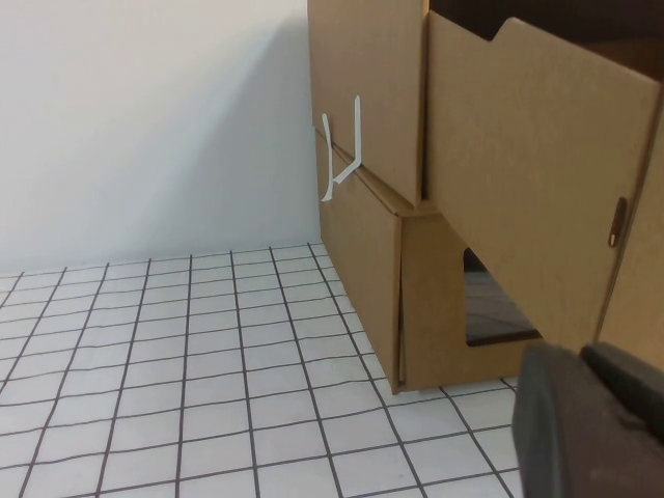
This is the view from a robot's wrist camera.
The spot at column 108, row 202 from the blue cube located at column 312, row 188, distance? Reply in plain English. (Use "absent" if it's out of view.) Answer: absent
